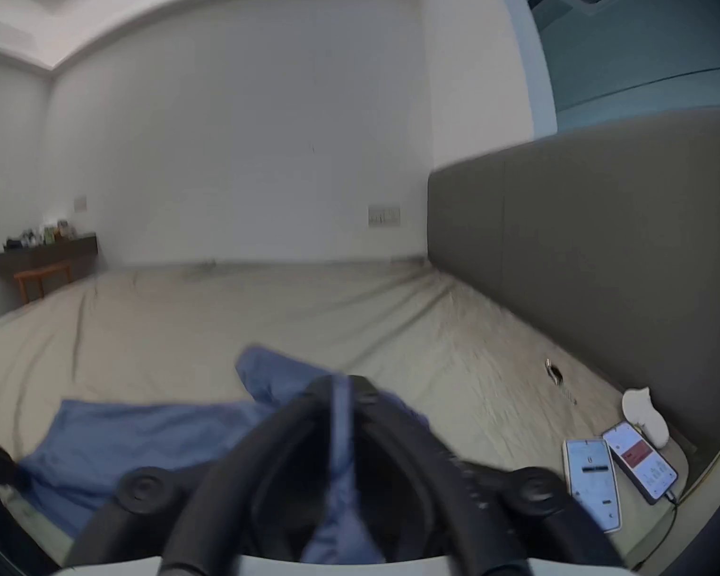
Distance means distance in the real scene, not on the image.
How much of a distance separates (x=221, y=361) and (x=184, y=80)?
170.9 centimetres

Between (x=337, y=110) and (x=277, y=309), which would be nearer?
(x=277, y=309)

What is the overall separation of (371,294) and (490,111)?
0.810 meters

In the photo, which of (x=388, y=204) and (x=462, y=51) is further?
(x=388, y=204)

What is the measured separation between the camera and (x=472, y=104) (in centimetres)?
86.6

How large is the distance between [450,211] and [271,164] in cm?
96.4

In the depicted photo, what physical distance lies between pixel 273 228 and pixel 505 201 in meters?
1.157

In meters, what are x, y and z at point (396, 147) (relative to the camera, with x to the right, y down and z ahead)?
(0.208, -0.765, 1.332)

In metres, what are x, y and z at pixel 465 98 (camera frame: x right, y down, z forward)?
(0.471, -0.801, 0.903)

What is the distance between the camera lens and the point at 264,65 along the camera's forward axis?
3.654 feet

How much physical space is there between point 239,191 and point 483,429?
149.3 cm

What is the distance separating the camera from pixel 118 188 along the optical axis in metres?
1.196

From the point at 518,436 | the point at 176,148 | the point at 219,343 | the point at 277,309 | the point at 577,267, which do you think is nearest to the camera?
the point at 518,436

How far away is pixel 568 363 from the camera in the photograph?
44.6 centimetres

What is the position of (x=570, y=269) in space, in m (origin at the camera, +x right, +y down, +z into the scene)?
(0.457, -0.028, 0.468)

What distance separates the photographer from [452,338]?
0.616 metres

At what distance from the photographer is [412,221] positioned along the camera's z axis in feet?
4.781

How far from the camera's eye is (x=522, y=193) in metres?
0.602

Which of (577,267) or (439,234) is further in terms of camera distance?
(439,234)

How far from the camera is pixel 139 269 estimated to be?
126.8 cm

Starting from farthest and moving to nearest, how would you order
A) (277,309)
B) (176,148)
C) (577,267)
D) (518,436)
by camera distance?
1. (176,148)
2. (277,309)
3. (577,267)
4. (518,436)

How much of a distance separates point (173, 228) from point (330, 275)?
104.9 centimetres

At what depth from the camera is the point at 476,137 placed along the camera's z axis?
0.905 metres
